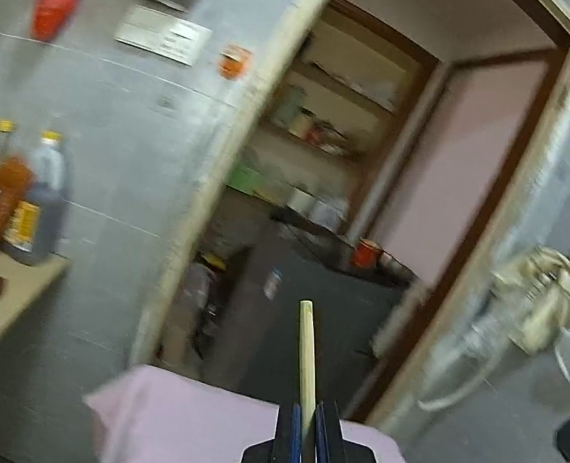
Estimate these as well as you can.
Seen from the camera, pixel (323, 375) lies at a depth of 1.357 m.
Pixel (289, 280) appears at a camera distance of 1.233 m.
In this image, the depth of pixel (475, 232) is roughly 0.991 m.
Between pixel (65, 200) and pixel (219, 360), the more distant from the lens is pixel (219, 360).
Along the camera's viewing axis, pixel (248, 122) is 0.759 m out.
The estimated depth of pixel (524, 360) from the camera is 0.792 m.
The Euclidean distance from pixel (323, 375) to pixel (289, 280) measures 0.419 m.
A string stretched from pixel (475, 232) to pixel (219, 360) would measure 1.167 m.
